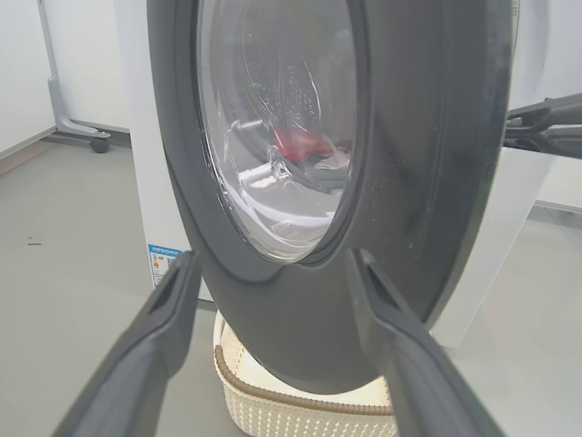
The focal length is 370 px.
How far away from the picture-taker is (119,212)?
3.130 ft

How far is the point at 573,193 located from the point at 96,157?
4.886ft

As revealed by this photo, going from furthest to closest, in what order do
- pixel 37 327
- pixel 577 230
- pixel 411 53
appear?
pixel 577 230, pixel 37 327, pixel 411 53

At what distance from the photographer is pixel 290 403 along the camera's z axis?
40.6 cm

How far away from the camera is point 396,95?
129 mm

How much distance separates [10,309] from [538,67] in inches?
34.88

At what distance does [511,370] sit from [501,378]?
0.033m

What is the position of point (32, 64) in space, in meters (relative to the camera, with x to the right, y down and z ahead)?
(-0.777, -0.464, 1.047)

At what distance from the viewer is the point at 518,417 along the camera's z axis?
23.18 inches

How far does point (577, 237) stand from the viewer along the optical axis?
1.117m

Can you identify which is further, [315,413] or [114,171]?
[114,171]

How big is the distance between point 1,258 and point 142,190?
426mm

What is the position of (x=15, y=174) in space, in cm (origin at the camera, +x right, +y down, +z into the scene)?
(-82.6, -13.2, 104.5)

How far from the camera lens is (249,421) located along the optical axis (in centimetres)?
45.5

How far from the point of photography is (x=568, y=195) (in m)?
1.120

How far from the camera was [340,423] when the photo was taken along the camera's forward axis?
427 millimetres
